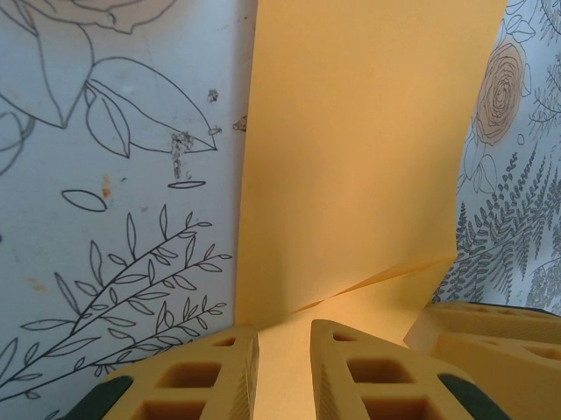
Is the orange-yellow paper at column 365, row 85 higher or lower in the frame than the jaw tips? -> Higher.
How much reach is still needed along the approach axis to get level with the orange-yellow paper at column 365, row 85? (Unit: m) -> 0.027m.
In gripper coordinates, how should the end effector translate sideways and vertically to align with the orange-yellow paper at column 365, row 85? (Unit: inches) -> Right: 0.8in, up: 2.5in.
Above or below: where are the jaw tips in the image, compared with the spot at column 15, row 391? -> Above.
